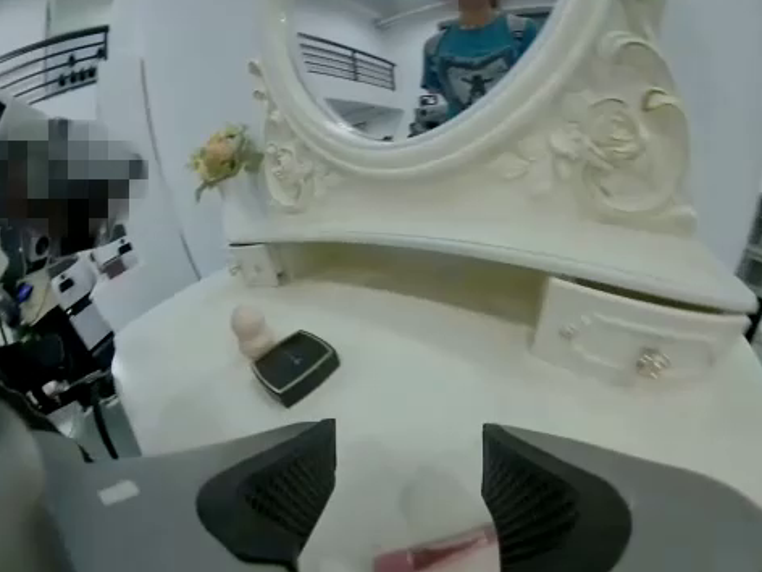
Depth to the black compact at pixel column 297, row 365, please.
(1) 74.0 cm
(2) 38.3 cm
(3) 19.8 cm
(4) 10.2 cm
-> 3
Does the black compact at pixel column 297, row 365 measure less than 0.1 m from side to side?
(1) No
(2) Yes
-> 2
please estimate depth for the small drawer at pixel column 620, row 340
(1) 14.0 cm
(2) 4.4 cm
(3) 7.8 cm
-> 1
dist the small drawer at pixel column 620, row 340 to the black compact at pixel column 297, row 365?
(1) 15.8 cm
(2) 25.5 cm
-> 2
